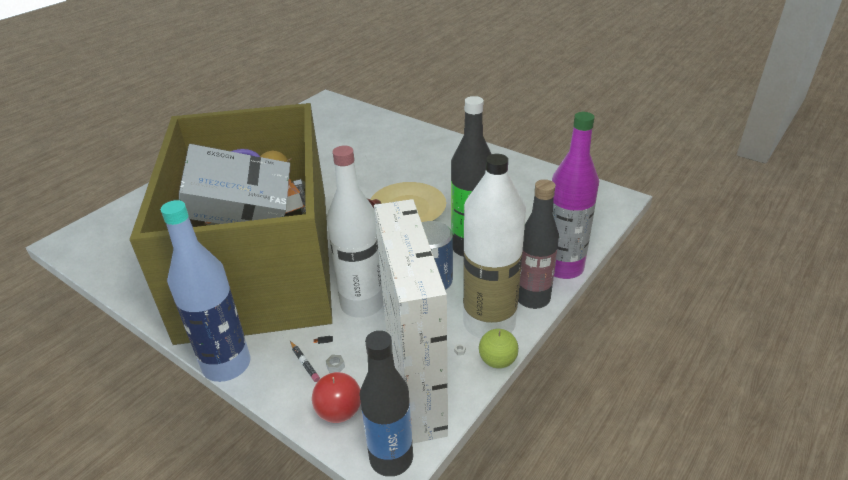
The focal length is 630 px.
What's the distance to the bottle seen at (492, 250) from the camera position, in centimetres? about 89.7 cm
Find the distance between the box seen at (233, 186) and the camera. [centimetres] about 95.5 cm
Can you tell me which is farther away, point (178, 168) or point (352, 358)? point (178, 168)
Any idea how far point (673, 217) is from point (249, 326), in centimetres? about 181.1 cm
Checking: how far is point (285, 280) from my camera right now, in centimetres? about 97.7 cm
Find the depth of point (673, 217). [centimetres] about 234.8 cm
